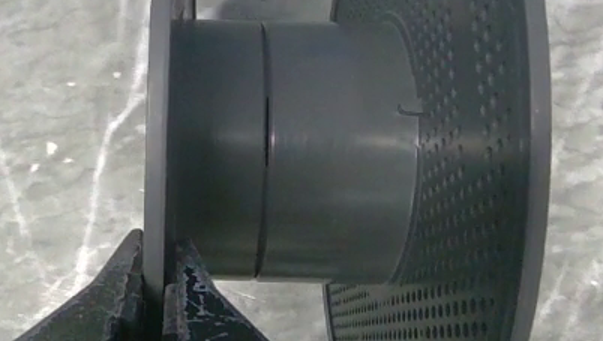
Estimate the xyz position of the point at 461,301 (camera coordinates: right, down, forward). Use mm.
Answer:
(34, 28, 147)

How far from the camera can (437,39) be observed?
16.3 centimetres

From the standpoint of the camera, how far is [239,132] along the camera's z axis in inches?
6.38

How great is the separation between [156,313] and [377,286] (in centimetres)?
10.2

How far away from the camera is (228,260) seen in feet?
0.574

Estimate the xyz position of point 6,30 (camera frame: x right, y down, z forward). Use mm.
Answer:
(-141, -67, 291)

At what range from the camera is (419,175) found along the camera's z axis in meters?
0.169

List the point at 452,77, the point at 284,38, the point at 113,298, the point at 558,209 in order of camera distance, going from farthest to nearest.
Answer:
the point at 558,209
the point at 284,38
the point at 452,77
the point at 113,298

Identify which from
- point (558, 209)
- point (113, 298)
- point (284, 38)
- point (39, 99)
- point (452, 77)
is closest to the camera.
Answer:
point (113, 298)

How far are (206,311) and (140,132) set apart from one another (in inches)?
8.90

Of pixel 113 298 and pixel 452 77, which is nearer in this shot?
pixel 113 298

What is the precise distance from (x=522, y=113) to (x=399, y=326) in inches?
2.84

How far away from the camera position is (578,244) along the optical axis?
342mm

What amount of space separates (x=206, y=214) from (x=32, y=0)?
187 millimetres

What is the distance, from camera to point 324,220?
170 mm

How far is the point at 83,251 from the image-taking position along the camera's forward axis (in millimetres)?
316

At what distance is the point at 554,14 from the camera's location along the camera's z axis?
0.319 meters

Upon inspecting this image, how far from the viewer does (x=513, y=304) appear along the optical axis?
12.9 centimetres

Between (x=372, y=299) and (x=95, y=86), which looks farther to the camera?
(x=95, y=86)

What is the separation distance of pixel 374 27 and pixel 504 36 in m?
0.055

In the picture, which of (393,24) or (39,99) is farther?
(39,99)

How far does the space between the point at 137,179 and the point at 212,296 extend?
0.221 meters

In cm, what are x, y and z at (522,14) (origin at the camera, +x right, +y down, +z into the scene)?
(4.1, -2.9, 12.9)
